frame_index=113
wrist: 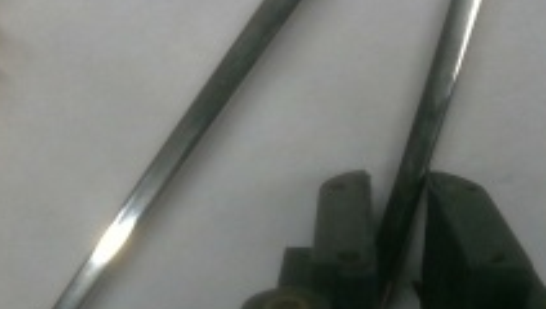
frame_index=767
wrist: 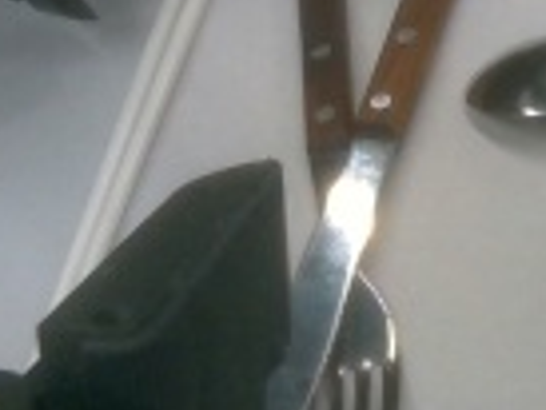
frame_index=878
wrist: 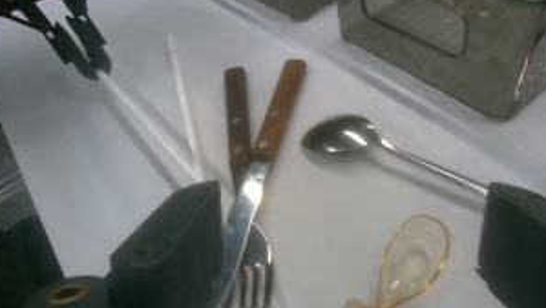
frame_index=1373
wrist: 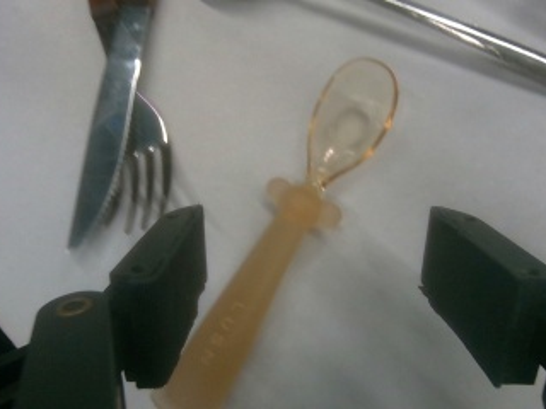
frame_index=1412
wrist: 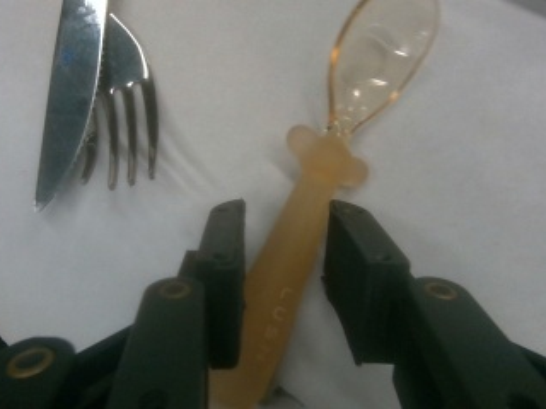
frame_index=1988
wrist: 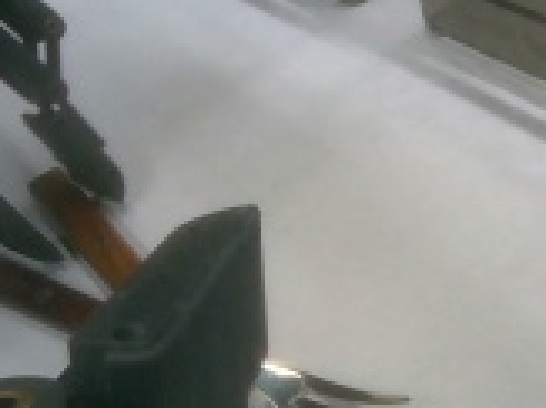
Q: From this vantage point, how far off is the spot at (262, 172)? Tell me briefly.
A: It's about 29.0 centimeters away.
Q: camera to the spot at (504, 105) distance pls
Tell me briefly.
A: Its depth is about 27.1 centimeters.
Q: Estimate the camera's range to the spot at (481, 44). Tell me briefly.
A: 29.0 centimeters, roughly.
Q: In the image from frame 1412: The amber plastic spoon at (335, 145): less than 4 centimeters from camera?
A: no
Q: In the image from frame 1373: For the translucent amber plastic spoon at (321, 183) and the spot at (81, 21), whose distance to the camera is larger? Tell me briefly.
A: The spot at (81, 21).
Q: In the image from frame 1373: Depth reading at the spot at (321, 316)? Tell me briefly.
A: 12.2 centimeters.
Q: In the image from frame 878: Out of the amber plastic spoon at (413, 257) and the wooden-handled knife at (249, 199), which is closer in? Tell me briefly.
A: Going with the amber plastic spoon.
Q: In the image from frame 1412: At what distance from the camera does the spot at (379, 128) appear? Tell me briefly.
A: Somewhere near 11.8 centimeters.
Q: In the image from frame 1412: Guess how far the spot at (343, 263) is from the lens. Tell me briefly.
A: Its depth is about 8.0 centimeters.
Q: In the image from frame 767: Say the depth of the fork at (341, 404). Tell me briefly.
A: Roughly 19.9 centimeters from the viewpoint.
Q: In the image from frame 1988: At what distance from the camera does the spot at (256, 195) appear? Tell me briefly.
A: I'd say 28.2 centimeters.
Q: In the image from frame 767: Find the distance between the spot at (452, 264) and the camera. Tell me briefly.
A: Maybe 21.5 centimeters.
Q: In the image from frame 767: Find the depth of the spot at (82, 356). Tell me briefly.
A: Somewhere near 7.0 centimeters.
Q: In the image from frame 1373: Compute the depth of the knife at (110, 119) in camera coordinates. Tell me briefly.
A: I'd say 14.3 centimeters.
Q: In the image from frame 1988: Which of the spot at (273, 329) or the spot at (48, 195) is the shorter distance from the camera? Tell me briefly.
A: That's the spot at (273, 329).
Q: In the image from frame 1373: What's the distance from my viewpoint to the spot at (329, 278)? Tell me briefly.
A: It's roughly 12.5 centimeters from the lens.
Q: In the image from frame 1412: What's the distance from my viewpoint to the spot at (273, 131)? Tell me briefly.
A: It's 11.7 centimeters away.
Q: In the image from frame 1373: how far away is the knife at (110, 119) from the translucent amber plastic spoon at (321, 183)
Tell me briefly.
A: ~8.4 centimeters
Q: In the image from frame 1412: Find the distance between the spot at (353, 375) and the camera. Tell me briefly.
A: I'd estimate 10.7 centimeters.
